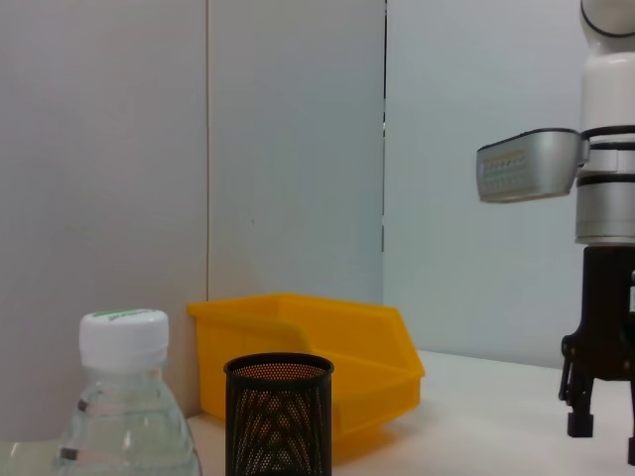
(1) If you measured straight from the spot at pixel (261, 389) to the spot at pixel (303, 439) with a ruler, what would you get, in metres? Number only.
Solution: 0.047
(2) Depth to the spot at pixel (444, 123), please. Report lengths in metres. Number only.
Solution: 0.953
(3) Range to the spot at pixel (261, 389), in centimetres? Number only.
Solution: 42.0
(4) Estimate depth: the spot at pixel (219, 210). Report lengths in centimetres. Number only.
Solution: 69.2
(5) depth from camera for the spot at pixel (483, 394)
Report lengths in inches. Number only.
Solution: 29.1
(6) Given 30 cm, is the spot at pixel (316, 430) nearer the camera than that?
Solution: No
